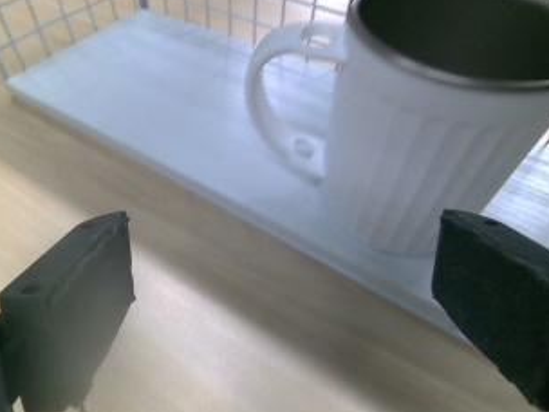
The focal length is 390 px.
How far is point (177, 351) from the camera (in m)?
0.183
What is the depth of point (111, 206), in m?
0.238
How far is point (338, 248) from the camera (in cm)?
20.1
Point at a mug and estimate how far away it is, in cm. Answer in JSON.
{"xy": [465, 64], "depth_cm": 18.1}
